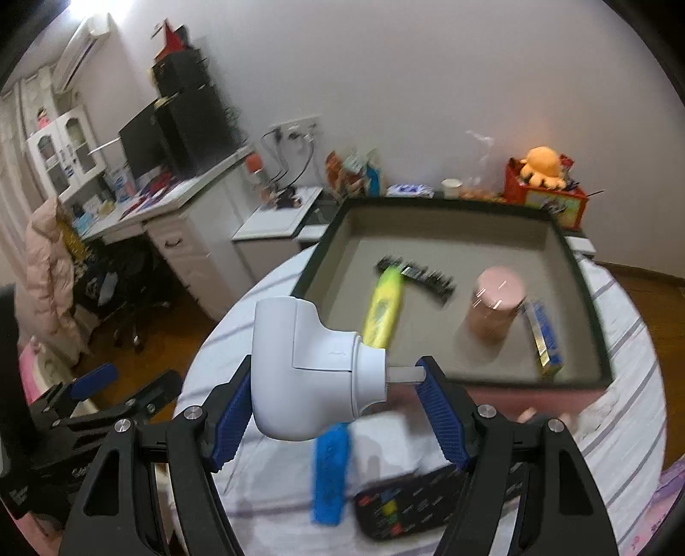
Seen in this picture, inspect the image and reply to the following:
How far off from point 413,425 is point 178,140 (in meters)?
1.153

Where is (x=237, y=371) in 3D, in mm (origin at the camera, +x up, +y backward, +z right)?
(-32, -98, -40)

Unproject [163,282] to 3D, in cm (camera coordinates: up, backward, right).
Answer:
(8.0, -164.5, -127.9)

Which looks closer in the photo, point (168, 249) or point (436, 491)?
point (436, 491)

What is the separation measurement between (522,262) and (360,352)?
0.935 ft

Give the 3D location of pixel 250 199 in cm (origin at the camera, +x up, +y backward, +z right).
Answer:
(43.9, -114.1, -41.0)

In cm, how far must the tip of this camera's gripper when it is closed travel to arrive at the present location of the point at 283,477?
12.6

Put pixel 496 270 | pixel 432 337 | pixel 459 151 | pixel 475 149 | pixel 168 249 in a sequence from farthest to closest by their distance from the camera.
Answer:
pixel 168 249 → pixel 459 151 → pixel 475 149 → pixel 432 337 → pixel 496 270

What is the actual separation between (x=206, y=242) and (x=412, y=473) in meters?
1.007

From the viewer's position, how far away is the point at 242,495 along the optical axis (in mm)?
159

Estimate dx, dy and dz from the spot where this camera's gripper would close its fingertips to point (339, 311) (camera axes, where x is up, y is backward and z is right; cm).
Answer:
(1.7, -14.7, 0.1)

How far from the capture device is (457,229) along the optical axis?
315 millimetres

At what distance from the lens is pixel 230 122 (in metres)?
1.004

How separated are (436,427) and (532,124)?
3.875ft

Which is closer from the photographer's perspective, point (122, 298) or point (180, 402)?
point (180, 402)

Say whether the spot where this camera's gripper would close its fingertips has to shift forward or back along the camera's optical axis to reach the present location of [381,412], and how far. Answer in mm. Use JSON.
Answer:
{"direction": "forward", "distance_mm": 53}

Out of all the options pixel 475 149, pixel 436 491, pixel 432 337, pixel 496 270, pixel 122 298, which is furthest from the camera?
pixel 122 298

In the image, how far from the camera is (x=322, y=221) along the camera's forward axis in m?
1.030

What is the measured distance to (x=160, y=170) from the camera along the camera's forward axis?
1187 mm

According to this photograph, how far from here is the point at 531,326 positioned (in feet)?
0.661

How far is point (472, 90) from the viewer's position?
0.675 metres

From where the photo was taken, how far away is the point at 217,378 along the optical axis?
24.7cm

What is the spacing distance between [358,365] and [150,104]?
136.0 centimetres

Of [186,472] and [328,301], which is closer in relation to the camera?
[186,472]

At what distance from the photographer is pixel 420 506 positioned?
121mm

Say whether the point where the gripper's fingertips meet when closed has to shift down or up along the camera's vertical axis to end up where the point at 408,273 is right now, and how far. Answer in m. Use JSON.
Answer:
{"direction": "up", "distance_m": 0.057}

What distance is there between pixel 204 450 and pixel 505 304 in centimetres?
21.0
